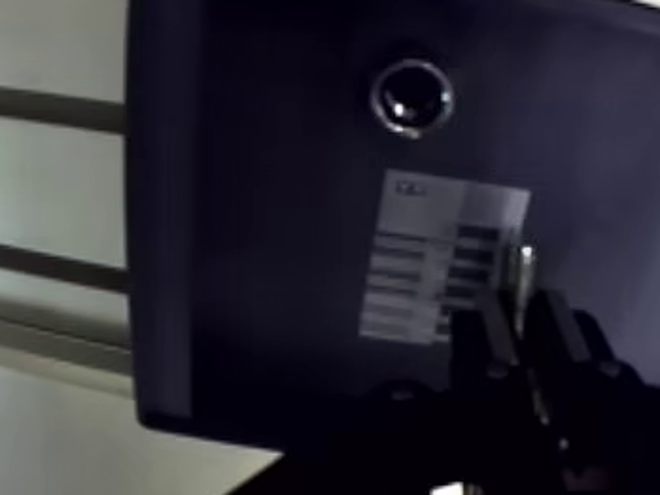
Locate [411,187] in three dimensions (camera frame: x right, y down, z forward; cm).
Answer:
(2.0, -1.5, 17.6)

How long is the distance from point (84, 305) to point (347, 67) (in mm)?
112

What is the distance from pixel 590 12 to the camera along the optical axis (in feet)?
0.42

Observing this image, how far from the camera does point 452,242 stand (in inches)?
7.16

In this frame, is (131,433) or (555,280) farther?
(131,433)

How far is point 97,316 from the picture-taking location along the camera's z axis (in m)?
0.22

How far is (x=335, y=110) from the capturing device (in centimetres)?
16.8

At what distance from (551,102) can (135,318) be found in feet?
0.37

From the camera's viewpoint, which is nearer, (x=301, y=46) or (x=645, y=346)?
(x=301, y=46)

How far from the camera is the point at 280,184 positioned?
0.18 meters

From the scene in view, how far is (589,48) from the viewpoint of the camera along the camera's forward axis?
154 millimetres

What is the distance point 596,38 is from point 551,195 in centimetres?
4.1

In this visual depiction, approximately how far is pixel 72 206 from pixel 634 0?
157mm

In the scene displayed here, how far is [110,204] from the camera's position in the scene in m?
0.20

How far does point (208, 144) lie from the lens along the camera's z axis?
0.17 meters

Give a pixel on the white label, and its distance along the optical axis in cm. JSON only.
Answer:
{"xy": [416, 256], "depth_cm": 18.5}

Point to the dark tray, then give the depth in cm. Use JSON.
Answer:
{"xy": [258, 114], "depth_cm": 17.1}

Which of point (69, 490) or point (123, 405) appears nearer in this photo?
point (123, 405)

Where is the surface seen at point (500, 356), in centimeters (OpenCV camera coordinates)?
(3.4, 2.2, 14.1)
